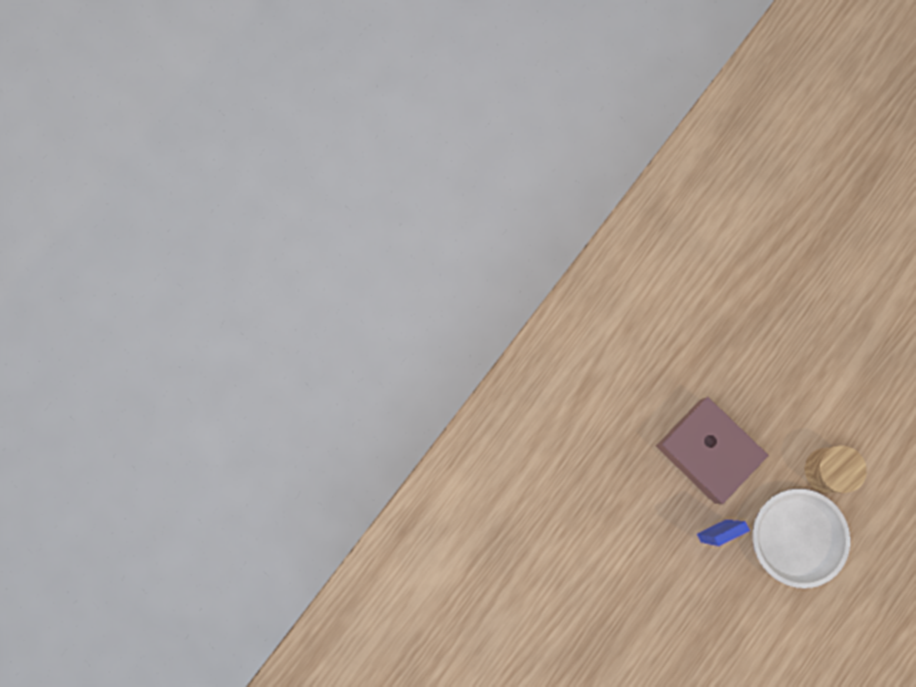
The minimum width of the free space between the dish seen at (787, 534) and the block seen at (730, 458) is 0.027 meters.
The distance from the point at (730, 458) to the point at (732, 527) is 0.061 meters.
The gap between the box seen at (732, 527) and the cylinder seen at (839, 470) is 0.078 meters.
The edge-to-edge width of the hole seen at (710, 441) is 0.011 meters.
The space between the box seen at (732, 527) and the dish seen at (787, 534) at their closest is 0.015 meters.
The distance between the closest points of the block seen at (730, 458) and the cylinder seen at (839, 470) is 0.040 meters.
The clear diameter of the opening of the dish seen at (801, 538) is 0.073 meters.
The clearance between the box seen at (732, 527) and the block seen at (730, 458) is 0.015 meters.
